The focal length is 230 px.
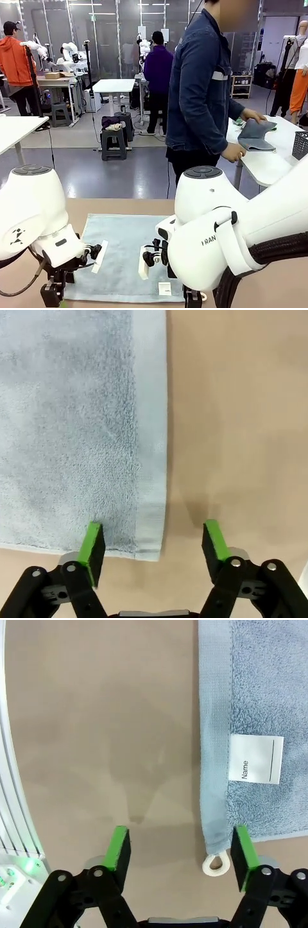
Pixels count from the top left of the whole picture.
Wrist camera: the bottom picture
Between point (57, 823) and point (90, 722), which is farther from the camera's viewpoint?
point (57, 823)

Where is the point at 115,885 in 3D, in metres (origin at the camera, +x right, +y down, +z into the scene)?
(-0.017, 0.046, 0.087)

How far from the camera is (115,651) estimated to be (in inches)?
4.86

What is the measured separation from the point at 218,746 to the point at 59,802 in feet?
0.394

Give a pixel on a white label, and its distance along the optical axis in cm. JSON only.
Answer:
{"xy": [256, 758], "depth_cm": 13.8}

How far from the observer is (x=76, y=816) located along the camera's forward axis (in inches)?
6.64

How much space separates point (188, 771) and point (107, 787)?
56mm

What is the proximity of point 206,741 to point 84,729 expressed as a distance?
0.077m

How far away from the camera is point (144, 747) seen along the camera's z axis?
0.472 ft

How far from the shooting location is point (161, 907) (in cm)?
20.0

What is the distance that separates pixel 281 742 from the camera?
132 mm

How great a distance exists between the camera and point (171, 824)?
163mm

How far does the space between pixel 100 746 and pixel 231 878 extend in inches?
5.93

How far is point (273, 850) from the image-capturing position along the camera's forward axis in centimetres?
16.4

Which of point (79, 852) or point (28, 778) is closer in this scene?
point (28, 778)

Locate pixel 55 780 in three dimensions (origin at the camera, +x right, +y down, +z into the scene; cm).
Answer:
(-7.2, 0.5, 15.9)

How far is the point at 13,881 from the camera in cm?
36.4
